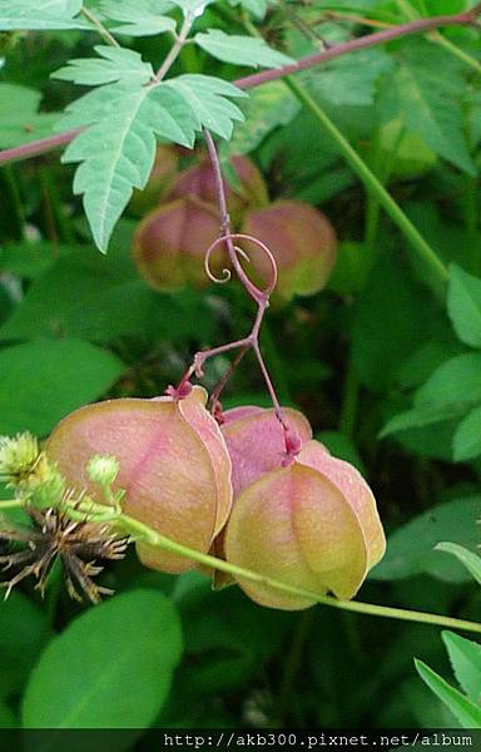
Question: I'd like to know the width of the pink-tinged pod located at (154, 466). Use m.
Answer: Best guess: 0.027 metres.

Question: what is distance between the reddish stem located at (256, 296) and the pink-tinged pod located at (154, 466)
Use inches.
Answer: My estimate is 1.3 inches.

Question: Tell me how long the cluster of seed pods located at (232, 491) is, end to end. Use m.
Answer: close to 0.052 metres

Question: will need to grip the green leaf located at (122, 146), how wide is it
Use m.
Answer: Something like 0.015 metres.

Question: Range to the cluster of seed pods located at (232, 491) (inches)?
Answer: It's about 10.8 inches away.

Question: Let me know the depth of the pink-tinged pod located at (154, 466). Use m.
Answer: About 0.268 metres from the camera.

